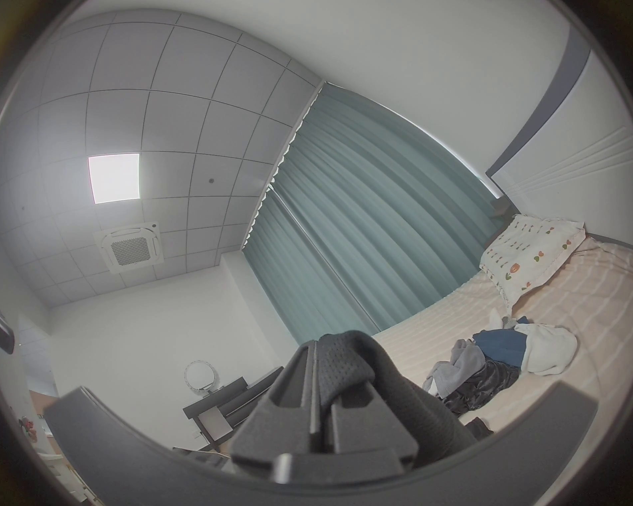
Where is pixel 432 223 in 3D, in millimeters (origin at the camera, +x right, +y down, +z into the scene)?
(1020, -257, 1326)

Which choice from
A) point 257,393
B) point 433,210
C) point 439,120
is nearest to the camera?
point 439,120

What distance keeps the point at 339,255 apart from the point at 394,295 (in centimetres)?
75.5

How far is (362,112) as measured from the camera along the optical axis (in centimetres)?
147.0

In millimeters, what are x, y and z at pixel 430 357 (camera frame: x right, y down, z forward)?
(509, 465, 612)

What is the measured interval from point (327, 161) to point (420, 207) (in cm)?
114.3

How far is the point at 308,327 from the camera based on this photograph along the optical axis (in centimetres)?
261.7

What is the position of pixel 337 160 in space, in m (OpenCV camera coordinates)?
(0.231, -1.032, 1.778)

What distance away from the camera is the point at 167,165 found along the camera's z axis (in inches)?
54.30

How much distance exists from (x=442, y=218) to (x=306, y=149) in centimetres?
174.9

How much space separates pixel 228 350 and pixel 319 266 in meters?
2.147

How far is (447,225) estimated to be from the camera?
1.249 meters

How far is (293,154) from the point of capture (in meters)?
2.162

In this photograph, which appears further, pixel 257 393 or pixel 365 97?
pixel 257 393

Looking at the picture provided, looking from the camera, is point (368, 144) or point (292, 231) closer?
point (368, 144)

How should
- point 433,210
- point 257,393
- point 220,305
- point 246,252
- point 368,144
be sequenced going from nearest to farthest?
point 433,210 < point 368,144 < point 257,393 < point 220,305 < point 246,252

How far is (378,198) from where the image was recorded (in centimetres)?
159.1

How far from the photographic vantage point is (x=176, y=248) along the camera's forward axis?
232.8 cm

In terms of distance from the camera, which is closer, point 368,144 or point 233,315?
point 368,144

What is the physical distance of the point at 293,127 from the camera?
1995mm

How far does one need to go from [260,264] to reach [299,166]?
6.220 feet

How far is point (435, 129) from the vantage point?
3.115 ft

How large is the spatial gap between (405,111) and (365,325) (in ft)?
7.257
